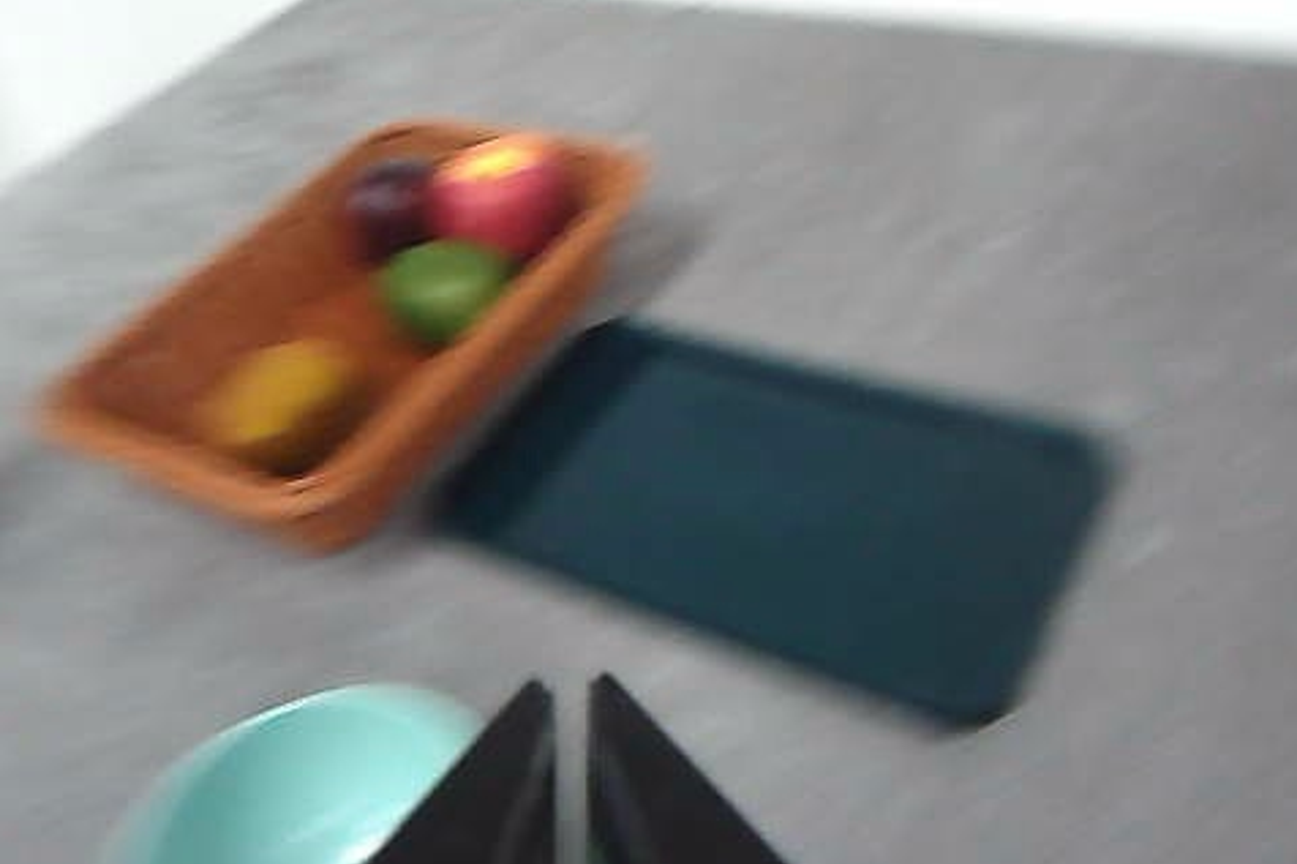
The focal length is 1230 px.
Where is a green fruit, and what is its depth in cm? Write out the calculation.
Pixel: (437, 284)
Edge pixels: (399, 323), (476, 246)
Apparent size = sqrt((476 - 399)^2 + (323 - 246)^2) = 109 px
True size ≈ 5.5 cm
Depth = focal length * true size / apparent size = 1230 * 5.5 / 109 = 62.1 cm
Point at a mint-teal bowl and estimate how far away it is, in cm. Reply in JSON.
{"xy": [265, 810], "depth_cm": 42.8}
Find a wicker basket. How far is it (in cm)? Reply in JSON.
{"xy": [290, 279], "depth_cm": 68.2}
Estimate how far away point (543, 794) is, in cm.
10.2
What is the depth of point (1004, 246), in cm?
64.8
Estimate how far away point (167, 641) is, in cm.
54.1
